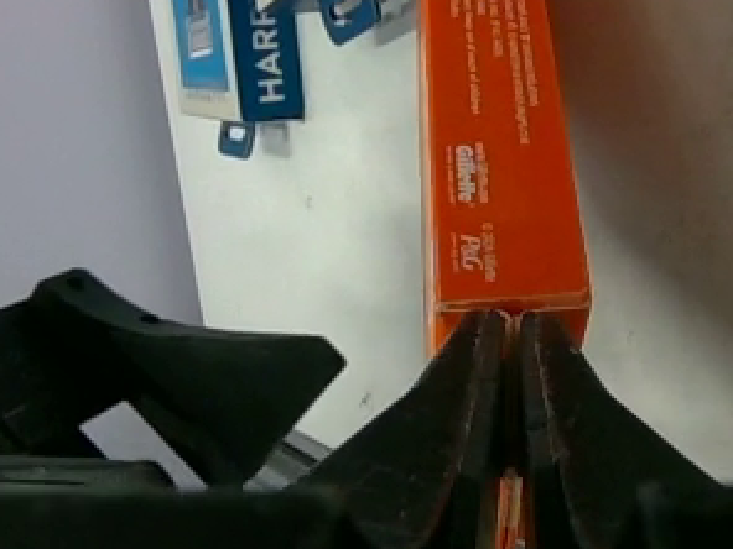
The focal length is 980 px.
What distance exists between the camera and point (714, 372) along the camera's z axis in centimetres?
25.3

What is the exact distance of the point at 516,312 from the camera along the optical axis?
0.15 m

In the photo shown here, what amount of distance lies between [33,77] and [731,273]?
66.2cm

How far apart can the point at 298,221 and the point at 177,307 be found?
313mm

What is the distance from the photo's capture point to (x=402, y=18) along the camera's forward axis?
381mm

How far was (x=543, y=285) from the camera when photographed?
5.89 inches

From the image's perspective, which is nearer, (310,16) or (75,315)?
(75,315)

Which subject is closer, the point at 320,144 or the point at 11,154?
the point at 320,144

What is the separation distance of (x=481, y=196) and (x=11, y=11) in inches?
27.76

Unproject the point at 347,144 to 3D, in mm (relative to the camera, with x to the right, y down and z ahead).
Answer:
(-8, -61, 457)

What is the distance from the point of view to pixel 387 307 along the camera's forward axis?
0.45 metres

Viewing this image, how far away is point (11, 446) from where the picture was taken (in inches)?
12.95

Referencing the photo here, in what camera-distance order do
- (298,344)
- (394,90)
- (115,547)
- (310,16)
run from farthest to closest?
1. (310,16)
2. (394,90)
3. (298,344)
4. (115,547)

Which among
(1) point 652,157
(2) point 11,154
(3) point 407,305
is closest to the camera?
(1) point 652,157

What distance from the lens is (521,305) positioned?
0.15m

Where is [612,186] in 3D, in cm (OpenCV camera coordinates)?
(7.2, -2.6, 27.9)

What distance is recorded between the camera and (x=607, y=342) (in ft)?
0.97

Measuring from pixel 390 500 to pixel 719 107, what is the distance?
0.18 meters

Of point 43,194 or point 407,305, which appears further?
point 43,194

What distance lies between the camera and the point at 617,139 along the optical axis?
0.27 m

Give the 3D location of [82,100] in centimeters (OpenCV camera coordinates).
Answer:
(-22.0, -13.9, 79.8)

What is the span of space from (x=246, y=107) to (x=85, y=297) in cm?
16.3

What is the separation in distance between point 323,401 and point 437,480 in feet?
1.58
